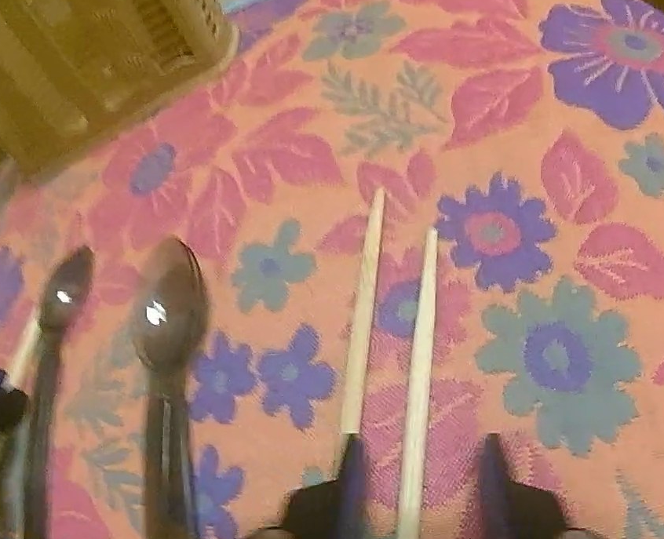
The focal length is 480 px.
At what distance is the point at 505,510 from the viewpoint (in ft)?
0.268

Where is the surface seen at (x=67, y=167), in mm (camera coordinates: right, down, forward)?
(-194, -78, 307)

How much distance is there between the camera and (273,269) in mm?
180

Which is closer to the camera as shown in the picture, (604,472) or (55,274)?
(604,472)

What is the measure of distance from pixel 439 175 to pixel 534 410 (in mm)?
94

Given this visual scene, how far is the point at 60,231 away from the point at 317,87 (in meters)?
0.174

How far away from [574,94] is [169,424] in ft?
0.675

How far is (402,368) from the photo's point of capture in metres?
0.142

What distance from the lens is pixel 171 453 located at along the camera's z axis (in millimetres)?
155

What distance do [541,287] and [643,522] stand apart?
0.077 meters

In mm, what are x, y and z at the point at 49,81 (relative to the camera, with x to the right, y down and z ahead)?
(-185, -124, 255)

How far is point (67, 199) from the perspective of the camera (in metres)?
0.280

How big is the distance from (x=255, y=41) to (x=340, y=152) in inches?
5.83

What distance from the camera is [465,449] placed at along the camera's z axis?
0.401ft

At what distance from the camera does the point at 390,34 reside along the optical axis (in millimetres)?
243

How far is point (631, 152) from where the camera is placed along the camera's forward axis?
5.98 inches

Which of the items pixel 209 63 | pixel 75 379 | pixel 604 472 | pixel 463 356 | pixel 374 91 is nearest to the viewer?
pixel 604 472

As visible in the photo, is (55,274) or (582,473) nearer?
(582,473)

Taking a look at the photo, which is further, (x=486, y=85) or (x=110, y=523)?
(x=486, y=85)

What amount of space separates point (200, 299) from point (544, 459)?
134mm

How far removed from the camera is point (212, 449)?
0.151 meters

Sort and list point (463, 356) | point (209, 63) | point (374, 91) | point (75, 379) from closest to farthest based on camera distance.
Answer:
point (463, 356) < point (75, 379) < point (374, 91) < point (209, 63)

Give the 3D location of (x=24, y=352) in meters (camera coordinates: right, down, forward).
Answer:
(-0.170, 0.037, 0.222)
